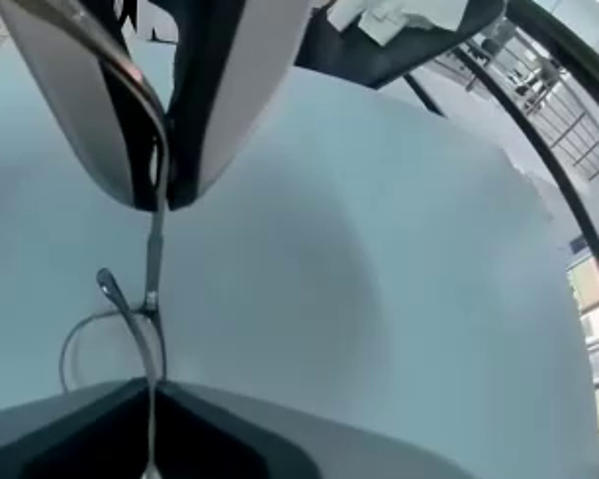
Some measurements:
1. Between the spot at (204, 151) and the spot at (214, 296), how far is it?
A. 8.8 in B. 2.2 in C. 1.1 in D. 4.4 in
D
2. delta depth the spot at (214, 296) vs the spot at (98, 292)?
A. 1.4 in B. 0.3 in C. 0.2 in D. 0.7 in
A
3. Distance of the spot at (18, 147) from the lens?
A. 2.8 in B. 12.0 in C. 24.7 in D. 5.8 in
D
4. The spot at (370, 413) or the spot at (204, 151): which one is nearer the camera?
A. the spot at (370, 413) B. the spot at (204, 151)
B
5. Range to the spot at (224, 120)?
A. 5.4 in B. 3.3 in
B
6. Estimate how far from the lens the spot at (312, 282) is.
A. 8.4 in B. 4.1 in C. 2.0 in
A
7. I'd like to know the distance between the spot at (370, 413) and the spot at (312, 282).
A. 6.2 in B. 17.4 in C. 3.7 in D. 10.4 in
C
